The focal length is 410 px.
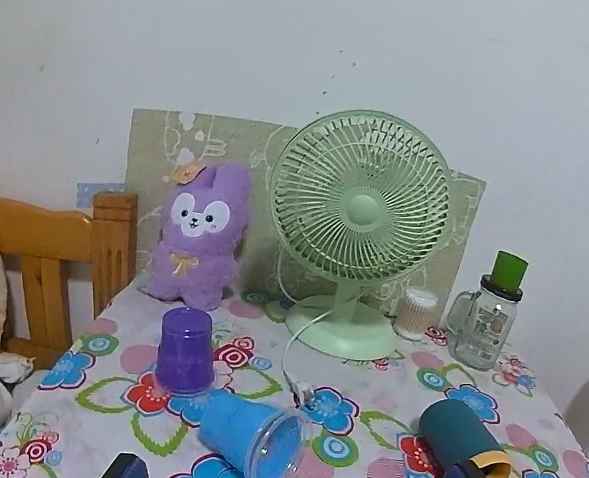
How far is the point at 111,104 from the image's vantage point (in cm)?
62.4

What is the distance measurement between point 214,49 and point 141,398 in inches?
20.73

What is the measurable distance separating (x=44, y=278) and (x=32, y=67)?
0.402 meters

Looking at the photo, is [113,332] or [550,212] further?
[550,212]

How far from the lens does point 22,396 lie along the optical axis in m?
0.557

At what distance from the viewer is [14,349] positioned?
677mm

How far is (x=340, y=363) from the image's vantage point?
52.9 cm

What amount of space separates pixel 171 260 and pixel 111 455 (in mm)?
330

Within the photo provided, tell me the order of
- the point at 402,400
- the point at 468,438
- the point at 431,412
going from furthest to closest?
1. the point at 402,400
2. the point at 431,412
3. the point at 468,438

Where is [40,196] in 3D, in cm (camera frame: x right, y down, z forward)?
(-46.4, -10.8, 65.8)

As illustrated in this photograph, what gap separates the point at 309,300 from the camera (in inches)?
25.73

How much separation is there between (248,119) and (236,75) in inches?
3.09

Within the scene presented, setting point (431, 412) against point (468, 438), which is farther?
point (431, 412)

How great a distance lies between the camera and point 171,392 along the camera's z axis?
40.4 cm

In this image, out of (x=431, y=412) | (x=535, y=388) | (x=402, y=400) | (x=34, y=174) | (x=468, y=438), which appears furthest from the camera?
(x=34, y=174)

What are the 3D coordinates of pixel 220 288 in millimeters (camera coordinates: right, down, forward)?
(-112, 72, 606)

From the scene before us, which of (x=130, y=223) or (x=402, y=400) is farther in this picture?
(x=130, y=223)

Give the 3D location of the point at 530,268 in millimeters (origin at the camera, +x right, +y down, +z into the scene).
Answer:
(450, 33, 694)

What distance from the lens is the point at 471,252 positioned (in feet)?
2.267

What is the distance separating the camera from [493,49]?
0.594m

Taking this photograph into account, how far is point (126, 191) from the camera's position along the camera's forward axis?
2.180 feet

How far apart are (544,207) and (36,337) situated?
1.019 m

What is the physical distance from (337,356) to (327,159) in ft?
0.880
